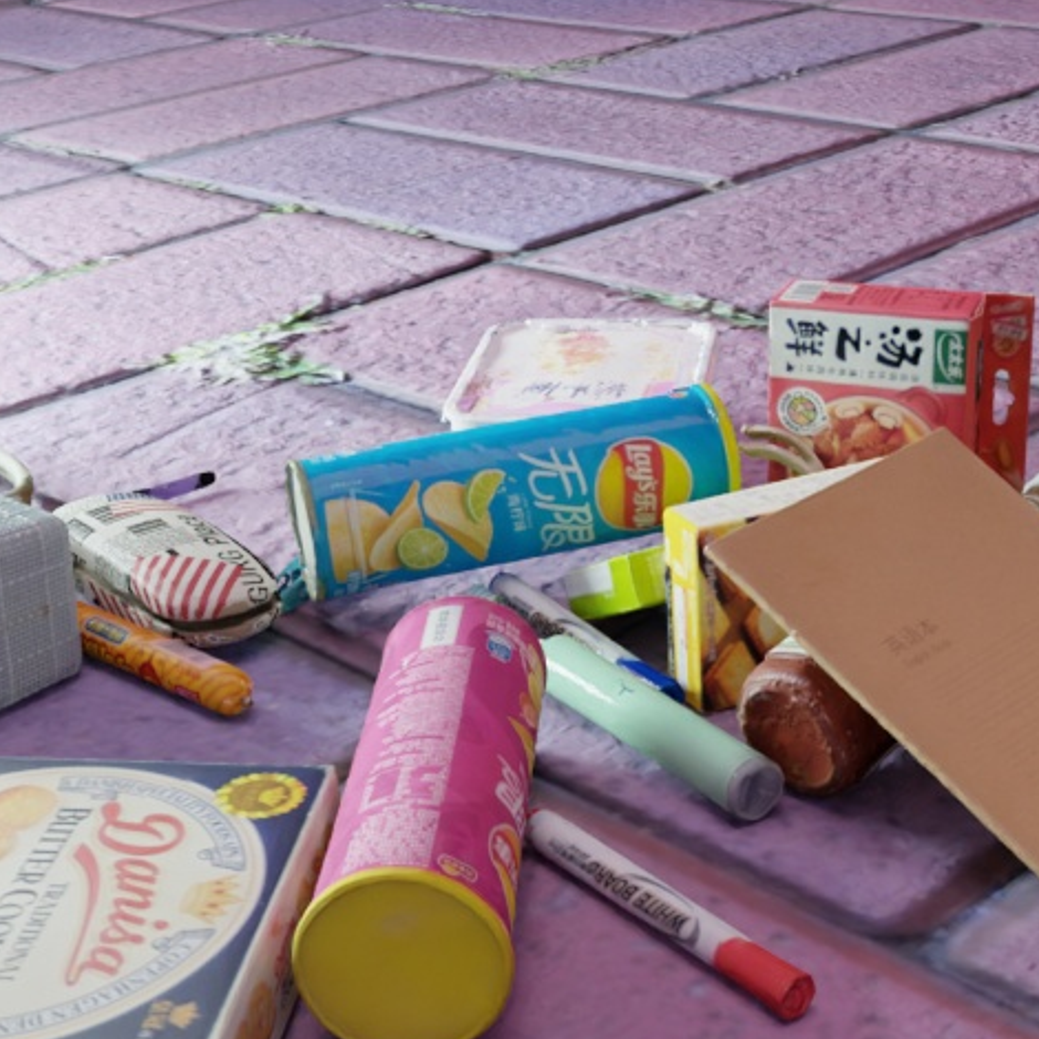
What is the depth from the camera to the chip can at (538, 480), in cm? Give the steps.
Edge pixels: (293, 535), (737, 448)
Physical size parallel to the image plane ≈ 21.8 cm
Apparent size = √((737 - 293)² + (535 - 448)²) = 452 px
Focal length ≈ 2030 px
Depth = focal length · physical size / apparent size = 2030 · 21.8 / 452 = 97.9 cm
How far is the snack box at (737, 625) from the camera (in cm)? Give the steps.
Edge pixels: (845, 464), (714, 711)
Physical size parallel to the image plane ≈ 12.1 cm
Apparent size = √((845 - 714)² + (711 - 464)²) = 280 px
Depth = focal length · physical size / apparent size = 2030 · 12.1 / 280 = 87.7 cm
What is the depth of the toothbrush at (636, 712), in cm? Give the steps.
Edge pixels: (491, 597), (775, 806)
Physical size parallel to the image plane ≈ 15.0 cm
Apparent size = √((775 - 491)² + (806 - 597)²) = 353 px
Depth = focal length · physical size / apparent size = 2030 · 15.0 / 353 = 86.3 cm
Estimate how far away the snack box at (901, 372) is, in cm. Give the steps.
Edge pixels: (768, 384), (1030, 384)
Physical size parallel to the image plane ≈ 13.4 cm
Apparent size = 1030 - 768 = 262 px
Depth = focal length · physical size / apparent size = 2030 · 13.4 / 262 = 103.8 cm
